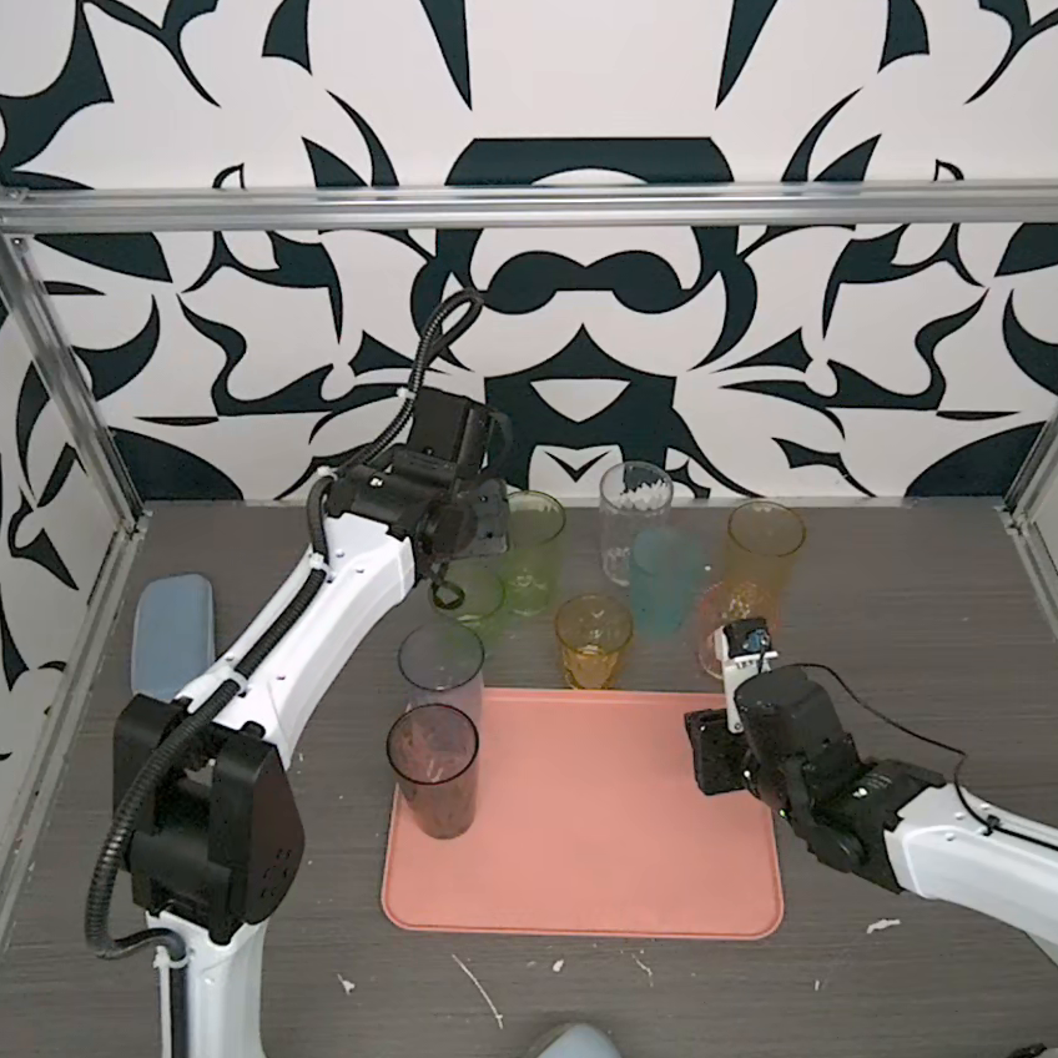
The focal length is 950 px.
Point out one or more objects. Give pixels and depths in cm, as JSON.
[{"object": "teal dimpled tumbler", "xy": [666, 562], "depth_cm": 105.9}, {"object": "short pink glass", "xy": [730, 603], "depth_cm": 106.4}, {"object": "tall amber glass", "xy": [766, 535], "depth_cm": 102.8}, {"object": "clear tall glass", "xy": [631, 503], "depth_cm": 115.0}, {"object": "short amber glass", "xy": [594, 634], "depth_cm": 107.6}]
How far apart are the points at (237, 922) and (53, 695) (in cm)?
71.2
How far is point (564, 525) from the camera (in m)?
1.036
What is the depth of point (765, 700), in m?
0.680
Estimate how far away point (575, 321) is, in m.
1.089
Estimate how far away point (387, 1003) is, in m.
0.847
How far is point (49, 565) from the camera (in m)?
1.111
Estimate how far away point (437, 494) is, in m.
0.658
